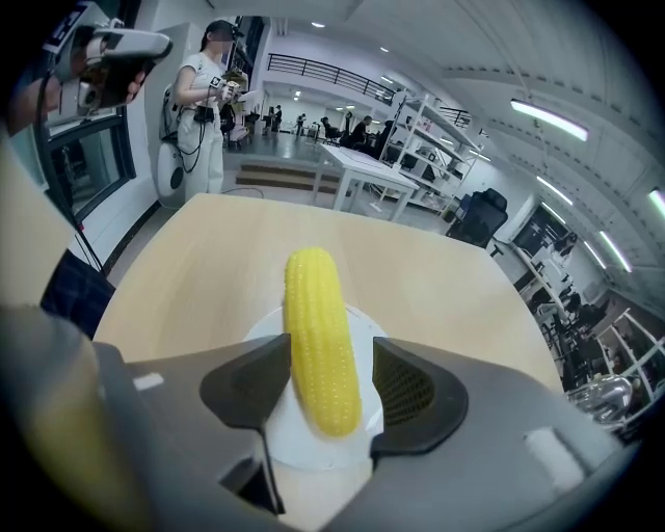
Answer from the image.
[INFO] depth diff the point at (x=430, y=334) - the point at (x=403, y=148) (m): -1.946
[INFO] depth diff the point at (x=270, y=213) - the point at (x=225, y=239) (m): 0.075
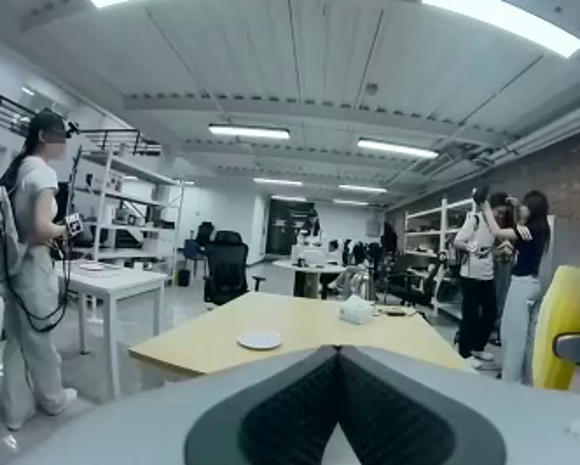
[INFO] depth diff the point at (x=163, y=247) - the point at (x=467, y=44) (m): 2.845
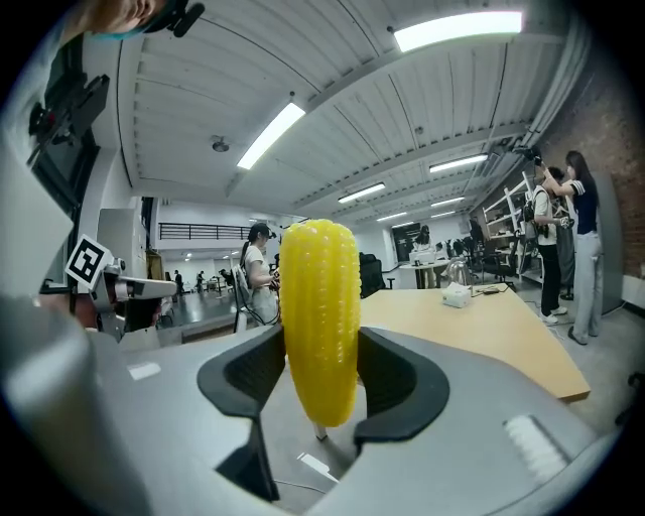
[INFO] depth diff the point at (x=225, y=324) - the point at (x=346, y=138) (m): 0.352
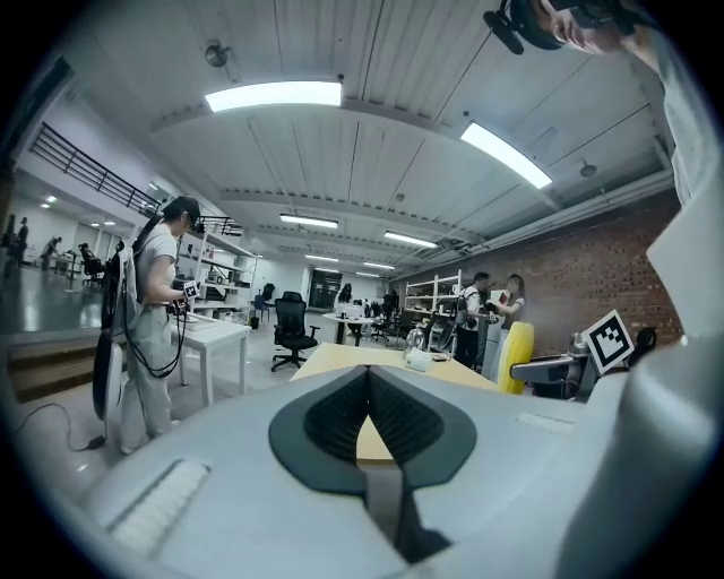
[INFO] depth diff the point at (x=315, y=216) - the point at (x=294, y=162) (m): 1.664
